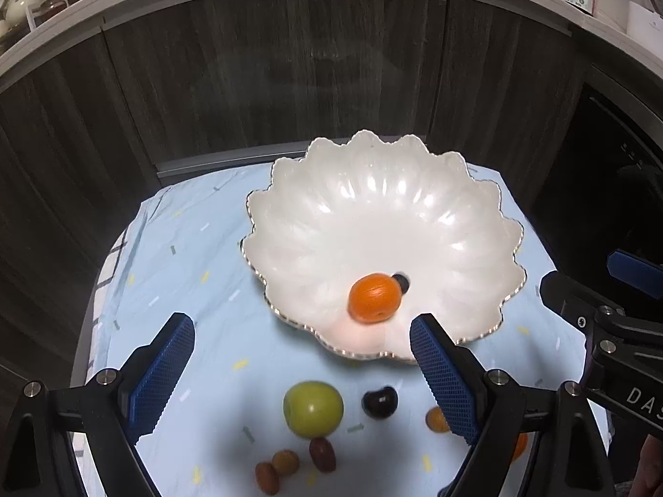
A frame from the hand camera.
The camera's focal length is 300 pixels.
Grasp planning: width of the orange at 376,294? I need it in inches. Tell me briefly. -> Approximately 1.8 inches.
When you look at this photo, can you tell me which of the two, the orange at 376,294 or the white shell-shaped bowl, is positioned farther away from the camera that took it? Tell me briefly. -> I'd go with the white shell-shaped bowl.
